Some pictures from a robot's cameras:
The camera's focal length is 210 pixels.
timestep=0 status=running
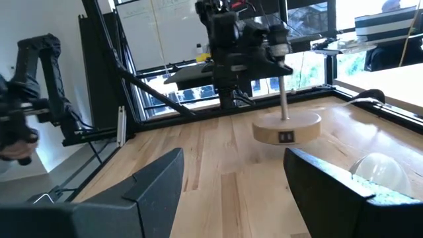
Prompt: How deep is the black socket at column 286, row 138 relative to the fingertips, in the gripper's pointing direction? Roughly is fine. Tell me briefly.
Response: 27 cm more.

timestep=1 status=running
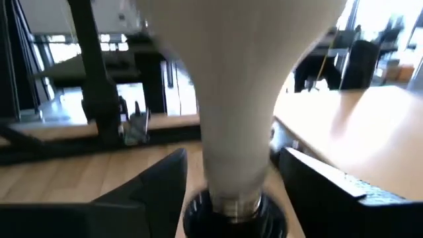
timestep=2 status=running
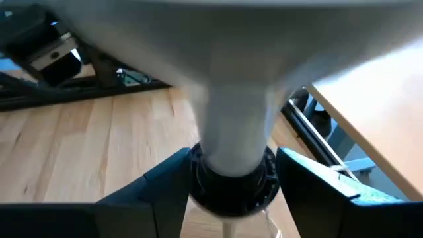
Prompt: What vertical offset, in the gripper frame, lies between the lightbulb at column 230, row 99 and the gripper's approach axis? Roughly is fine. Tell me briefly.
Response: Approximately 4 cm up.

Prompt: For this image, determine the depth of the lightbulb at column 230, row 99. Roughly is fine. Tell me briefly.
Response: Estimated at 7 cm.

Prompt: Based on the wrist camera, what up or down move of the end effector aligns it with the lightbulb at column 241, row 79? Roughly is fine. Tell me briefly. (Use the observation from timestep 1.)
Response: Looks like 4 cm up.

